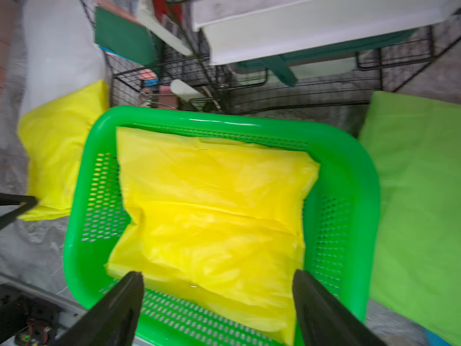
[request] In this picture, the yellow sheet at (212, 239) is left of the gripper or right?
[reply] Left.
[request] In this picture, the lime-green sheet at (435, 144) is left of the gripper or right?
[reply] Right.
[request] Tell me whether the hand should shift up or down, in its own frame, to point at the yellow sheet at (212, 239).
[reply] Down.
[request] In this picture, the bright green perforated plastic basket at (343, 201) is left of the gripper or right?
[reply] Right.
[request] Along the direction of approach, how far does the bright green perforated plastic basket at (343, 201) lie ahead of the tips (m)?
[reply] 0.114 m.
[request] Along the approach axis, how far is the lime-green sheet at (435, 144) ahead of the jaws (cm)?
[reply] 13.3 cm.
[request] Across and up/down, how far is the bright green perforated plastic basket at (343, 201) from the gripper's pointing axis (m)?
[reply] 0.131 m right / 0.034 m down.
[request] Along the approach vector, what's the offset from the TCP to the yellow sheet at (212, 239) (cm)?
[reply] 13.6 cm.
